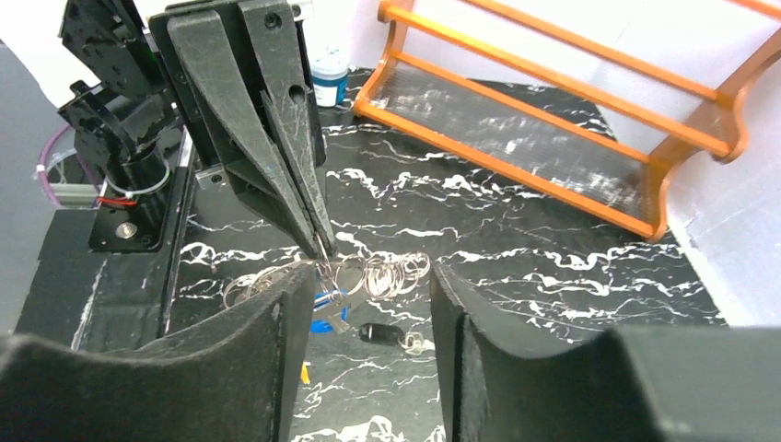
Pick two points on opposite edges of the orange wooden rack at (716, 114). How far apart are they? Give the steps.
Actual size ≈ 51.2 cm
Edge pixels: (357, 98), (747, 139)
Size in the image = √((747 − 357)² + (139 − 98)²) = 392 px
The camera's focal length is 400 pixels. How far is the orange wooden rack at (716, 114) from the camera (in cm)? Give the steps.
Distance from the camera = focal length × actual size / size in the image = 400 × 51.2 / 392 = 52.2 cm
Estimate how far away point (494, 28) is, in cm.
60.5
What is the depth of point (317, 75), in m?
0.582
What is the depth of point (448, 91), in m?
0.700
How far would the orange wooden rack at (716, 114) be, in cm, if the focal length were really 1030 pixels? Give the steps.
Distance from the camera = focal length × actual size / size in the image = 1030 × 51.2 / 392 = 134.5 cm
